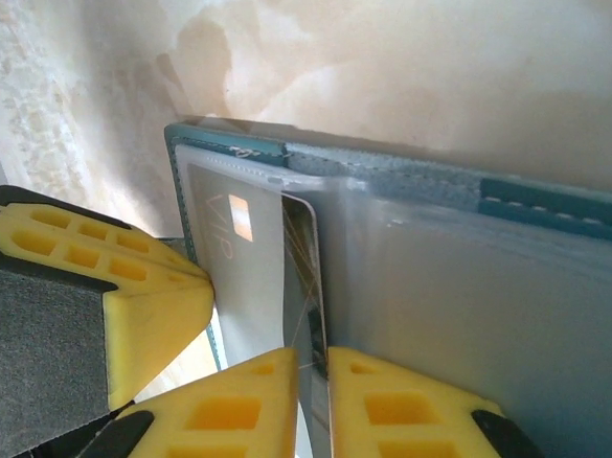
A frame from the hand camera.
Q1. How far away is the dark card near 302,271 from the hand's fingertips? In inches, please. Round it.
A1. Around 1 inch

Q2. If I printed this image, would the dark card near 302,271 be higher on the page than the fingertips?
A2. Yes

